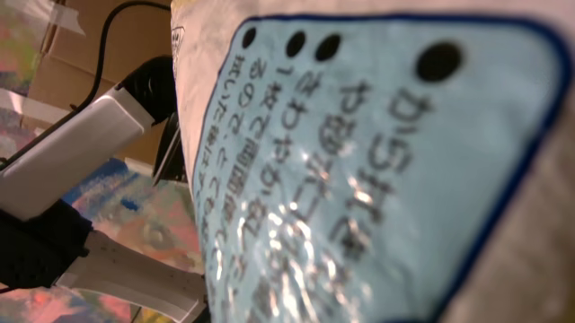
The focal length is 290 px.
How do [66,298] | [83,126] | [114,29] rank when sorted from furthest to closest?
[66,298]
[114,29]
[83,126]

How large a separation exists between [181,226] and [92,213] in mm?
295

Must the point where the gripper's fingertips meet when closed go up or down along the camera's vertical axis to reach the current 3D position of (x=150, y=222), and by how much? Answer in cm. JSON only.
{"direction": "down", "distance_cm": 18.7}

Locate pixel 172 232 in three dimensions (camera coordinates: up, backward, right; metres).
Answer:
(-0.270, -1.080, -0.419)

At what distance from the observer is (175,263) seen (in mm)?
1140

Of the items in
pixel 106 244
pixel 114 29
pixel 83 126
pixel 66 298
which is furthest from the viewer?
pixel 66 298

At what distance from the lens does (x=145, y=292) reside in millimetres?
396

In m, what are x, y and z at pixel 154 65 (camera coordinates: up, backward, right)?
(0.099, -0.301, -0.136)

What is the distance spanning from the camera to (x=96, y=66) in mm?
785

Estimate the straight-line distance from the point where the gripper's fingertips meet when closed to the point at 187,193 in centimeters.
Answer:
100.3

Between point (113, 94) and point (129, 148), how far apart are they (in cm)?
64.2

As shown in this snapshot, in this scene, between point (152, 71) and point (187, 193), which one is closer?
point (152, 71)

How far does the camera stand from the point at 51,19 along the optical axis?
72.7 centimetres

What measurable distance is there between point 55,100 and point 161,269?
2.169 feet

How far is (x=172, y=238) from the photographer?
1.09 meters

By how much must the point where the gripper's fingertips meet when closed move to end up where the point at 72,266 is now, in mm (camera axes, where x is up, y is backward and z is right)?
(-90, -245, -250)

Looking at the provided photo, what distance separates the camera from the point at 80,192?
93.8 cm

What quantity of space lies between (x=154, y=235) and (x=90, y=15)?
72.5 centimetres

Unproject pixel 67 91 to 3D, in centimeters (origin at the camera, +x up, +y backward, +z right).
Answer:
(18.8, -79.3, -59.7)

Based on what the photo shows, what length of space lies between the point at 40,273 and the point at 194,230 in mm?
801

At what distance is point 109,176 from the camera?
3.086ft

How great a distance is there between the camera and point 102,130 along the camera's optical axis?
303 millimetres

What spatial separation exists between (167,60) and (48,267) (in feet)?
0.86

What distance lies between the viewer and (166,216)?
104.9cm

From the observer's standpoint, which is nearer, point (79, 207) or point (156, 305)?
point (156, 305)
